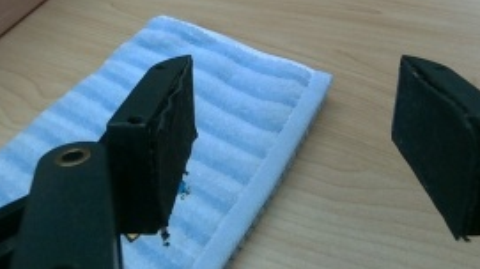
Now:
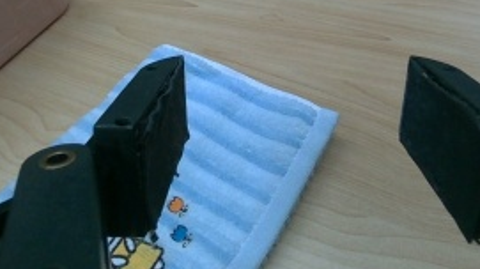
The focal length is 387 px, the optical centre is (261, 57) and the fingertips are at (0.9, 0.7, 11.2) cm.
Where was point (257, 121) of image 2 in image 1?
[253, 84]
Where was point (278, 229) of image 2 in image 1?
[275, 181]
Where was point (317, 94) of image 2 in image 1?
[311, 61]
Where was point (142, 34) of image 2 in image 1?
[137, 9]
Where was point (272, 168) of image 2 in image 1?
[268, 126]
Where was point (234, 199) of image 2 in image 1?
[231, 154]
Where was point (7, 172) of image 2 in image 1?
[3, 136]
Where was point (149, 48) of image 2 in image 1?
[144, 21]
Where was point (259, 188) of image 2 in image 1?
[255, 144]
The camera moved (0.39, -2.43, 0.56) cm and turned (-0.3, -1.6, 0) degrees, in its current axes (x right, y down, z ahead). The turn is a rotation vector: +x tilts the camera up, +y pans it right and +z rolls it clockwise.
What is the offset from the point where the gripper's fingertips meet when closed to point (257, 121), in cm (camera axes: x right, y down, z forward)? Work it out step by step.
Match in image 1: (253, 84)
Lens distortion: small
Without the rotation = (253, 84) rotated by (0.3, 1.6, 0) degrees = (264, 82)
Disparity in y = 82 - 121 = -39 px
Pixels from centre = 82 - 57 = 25 px
Depth = (focal length × move down - pixels from centre × move ahead) / disparity = (387 × (-2.43) - 25 × 0.56) / (-39) = (-940.41 - 14) / (-39) = -954.41 / (-39) = 24.5 cm
Right of the camera = (x - centre x) × depth / focal length = (257 - 261) × 24.5 / 387 = -0.3 cm
Down from the camera = (y - centre y) × depth / focal length = (121 - 57) × 24.5 / 387 = 4.1 cm
Offset = (right, down, depth) - fingertips = (-0.3, 4.1, 24.5) - (0.9, 0.7, 11.2) = (-1.2, 3.4, 13.3) cm
Between the fingers? no
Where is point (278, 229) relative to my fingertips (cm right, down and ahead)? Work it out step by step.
Match in image 1: (275, 181)
Lens distortion: small
Without the rotation = (275, 181) rotated by (0.3, 1.6, 0) degrees = (286, 179)
Disparity in y = 179 - 229 = -50 px
Pixels from centre = 179 - 57 = 122 px
Depth = (focal length × move down - pixels from centre × move ahead) / disparity = (387 × (-2.43) - 122 × 0.56) / (-50) = (-940.41 - 68.32) / (-50) = -1008.73 / (-50) = 20.2 cm
Right of the camera = (x - centre x) × depth / focal length = (278 - 261) × 20.2 / 387 = 0.9 cm
Down from the camera = (y - centre y) × depth / focal length = (229 - 57) × 20.2 / 387 = 9.0 cm
Offset = (right, down, depth) - fingertips = (0.9, 9.0, 20.2) - (0.9, 0.7, 11.2) = (0.0, 8.3, 9.0) cm
Between the fingers? no
